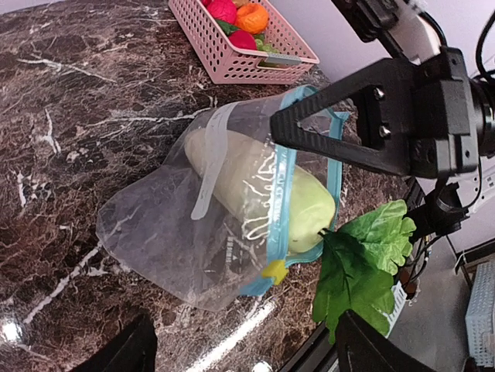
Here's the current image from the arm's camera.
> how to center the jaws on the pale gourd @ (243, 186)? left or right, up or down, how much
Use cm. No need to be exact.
left by 0 cm / up by 2 cm
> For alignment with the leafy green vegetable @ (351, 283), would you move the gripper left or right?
right
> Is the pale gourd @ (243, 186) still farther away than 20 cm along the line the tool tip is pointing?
no
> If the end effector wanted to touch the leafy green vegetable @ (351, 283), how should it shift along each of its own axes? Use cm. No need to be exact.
right by 6 cm / down by 2 cm / forward by 4 cm
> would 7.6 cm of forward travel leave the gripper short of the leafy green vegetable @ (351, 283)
no
